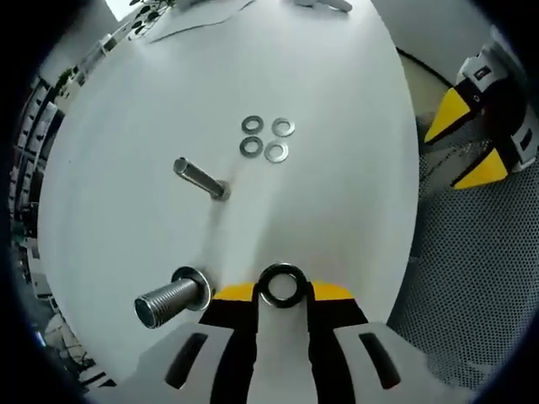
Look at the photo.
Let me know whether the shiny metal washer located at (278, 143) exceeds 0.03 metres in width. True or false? False
